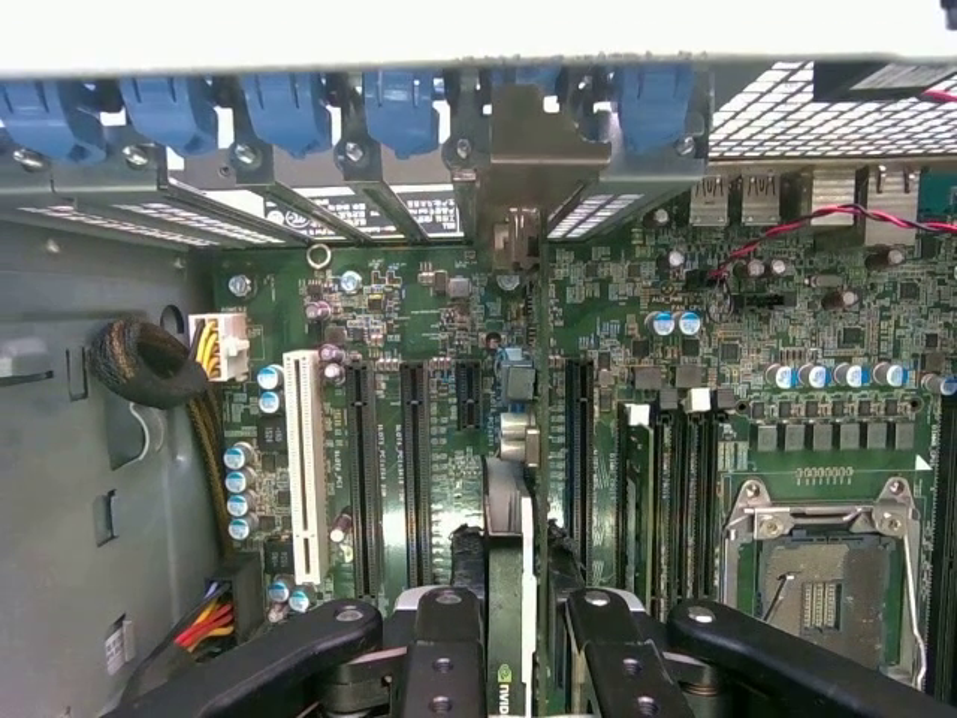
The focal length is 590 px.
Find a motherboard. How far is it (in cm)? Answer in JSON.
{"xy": [838, 313], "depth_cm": 21.8}
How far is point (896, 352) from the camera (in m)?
0.220
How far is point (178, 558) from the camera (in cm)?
20.4
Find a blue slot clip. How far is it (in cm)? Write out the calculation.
Pixel: (402, 112)
Edges: (367, 116), (435, 111)
Apparent span = √((435 - 367)² + (116 - 111)²) = 68 px
True span ≈ 1.1 cm
Depth = focal length × true span / apparent span = 590 × 1.1 / 68 = 9.5 cm
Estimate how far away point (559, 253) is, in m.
0.217
